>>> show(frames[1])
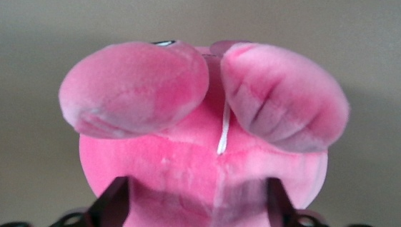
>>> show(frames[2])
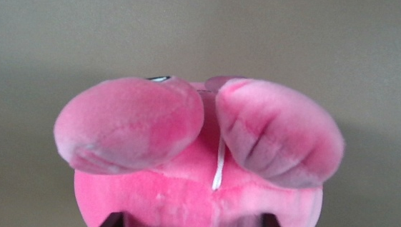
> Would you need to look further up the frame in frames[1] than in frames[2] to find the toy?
yes
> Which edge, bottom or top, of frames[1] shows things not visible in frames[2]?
bottom
